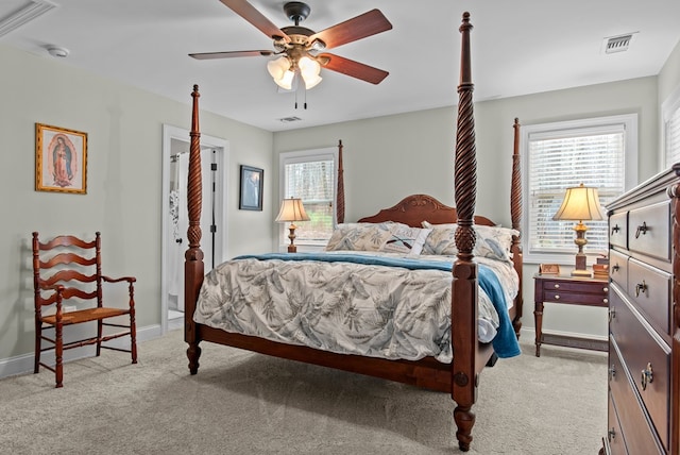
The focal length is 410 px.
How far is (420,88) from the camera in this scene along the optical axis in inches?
156

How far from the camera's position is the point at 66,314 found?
10.2 feet

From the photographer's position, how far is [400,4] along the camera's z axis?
246cm

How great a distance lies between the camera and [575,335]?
3863 millimetres

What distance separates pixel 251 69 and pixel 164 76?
82cm

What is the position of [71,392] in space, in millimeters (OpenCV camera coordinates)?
(-1767, 1088, 2689)

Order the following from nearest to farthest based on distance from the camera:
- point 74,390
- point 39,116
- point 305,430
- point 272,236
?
point 305,430, point 74,390, point 39,116, point 272,236

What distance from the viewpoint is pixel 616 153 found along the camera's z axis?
3734 mm

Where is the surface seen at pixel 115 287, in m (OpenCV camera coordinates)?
(-2.07, 0.55, 3.75)

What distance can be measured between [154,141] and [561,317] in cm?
436

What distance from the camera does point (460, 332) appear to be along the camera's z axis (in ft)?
6.65

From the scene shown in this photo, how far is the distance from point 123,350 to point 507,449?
9.76 feet

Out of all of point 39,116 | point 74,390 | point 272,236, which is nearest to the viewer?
point 74,390

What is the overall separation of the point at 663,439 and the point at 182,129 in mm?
4465

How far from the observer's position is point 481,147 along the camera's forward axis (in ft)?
14.1

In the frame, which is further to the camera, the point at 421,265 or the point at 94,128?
the point at 94,128

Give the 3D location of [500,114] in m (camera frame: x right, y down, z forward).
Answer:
(1.67, -1.17, 4.23)

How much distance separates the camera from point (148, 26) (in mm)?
2734

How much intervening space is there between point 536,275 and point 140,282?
12.1 feet

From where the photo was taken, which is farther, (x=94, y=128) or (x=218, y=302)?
(x=94, y=128)

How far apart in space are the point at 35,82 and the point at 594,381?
15.7ft

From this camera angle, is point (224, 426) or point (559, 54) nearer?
point (224, 426)

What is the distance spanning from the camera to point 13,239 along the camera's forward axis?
3.08 m
